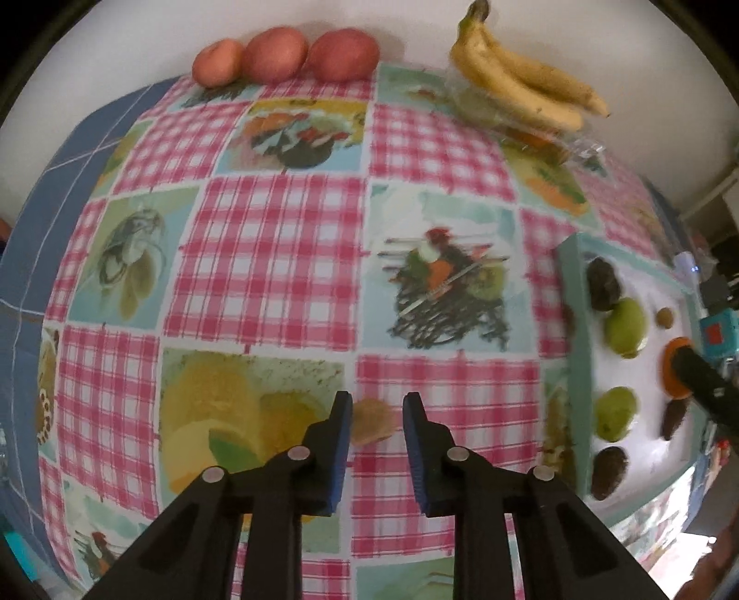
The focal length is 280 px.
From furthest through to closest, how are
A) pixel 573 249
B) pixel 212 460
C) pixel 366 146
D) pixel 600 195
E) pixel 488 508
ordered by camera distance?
pixel 600 195 → pixel 366 146 → pixel 573 249 → pixel 212 460 → pixel 488 508

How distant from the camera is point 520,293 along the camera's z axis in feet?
0.596

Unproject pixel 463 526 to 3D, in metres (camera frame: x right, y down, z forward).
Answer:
(0.021, 0.048, 0.053)

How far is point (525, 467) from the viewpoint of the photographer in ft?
0.493

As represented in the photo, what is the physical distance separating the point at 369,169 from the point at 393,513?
0.229 m

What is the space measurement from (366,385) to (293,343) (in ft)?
0.153

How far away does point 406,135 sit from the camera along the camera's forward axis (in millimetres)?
204

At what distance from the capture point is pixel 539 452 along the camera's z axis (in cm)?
15.4

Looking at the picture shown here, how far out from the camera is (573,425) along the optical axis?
152 mm

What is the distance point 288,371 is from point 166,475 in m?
0.107

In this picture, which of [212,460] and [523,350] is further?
[523,350]

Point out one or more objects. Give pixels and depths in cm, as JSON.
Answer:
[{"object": "checked worktop", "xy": [276, 258], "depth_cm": 16.4}, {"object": "small brown fruit", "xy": [372, 420], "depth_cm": 14.5}]

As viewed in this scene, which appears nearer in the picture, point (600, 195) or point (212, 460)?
point (212, 460)

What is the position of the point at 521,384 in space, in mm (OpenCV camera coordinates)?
(95, 38, 164)

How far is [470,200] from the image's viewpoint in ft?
0.630

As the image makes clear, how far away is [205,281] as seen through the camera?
0.154m

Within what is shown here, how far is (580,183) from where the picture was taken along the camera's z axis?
233 millimetres

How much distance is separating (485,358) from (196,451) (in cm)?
18.2
